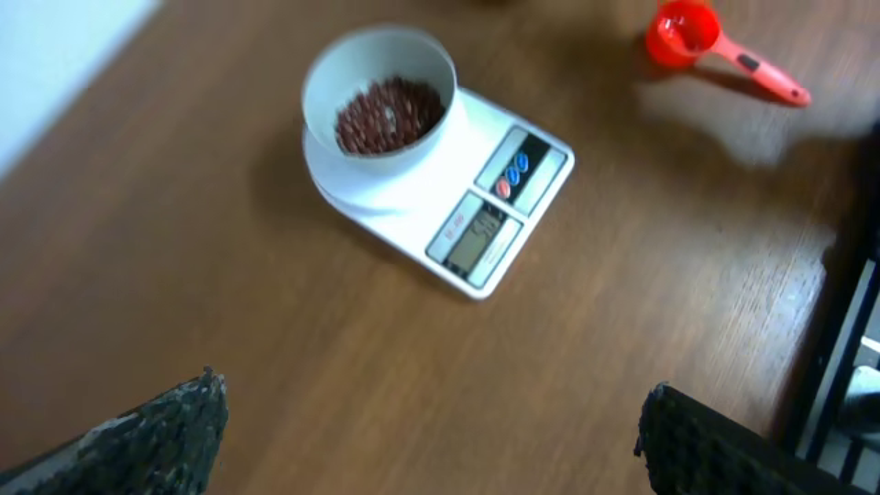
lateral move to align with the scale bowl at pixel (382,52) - 49 millimetres left
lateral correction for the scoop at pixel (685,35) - right
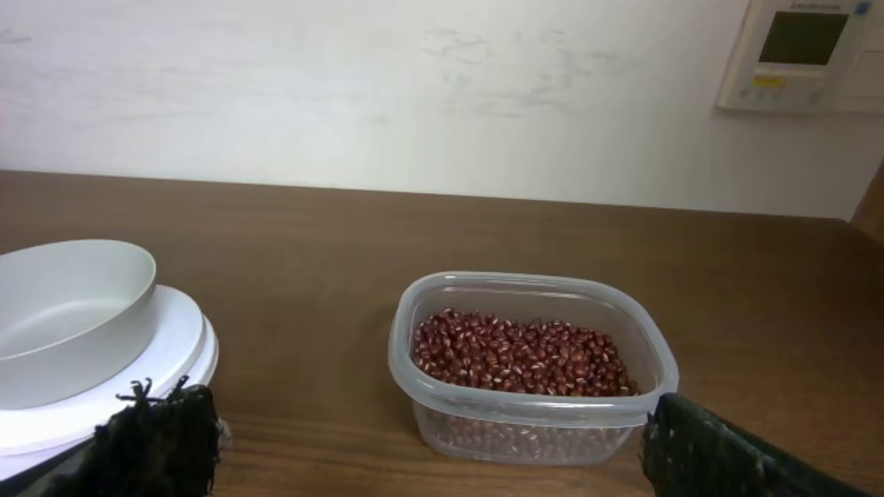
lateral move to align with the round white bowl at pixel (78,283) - 251 millimetres left
